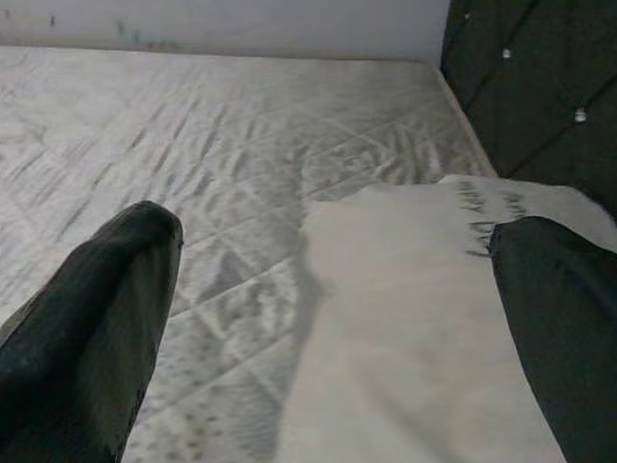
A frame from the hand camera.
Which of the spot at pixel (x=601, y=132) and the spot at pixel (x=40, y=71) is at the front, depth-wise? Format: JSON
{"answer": "spot at pixel (x=601, y=132)"}
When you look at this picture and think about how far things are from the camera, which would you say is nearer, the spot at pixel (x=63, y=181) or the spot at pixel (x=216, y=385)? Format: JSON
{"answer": "spot at pixel (x=216, y=385)"}
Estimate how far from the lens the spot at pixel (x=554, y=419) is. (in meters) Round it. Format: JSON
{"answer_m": 0.08}
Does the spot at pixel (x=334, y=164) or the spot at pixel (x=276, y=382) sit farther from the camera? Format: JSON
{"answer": "spot at pixel (x=334, y=164)"}
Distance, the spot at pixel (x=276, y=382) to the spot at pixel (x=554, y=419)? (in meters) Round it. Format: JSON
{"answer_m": 0.43}
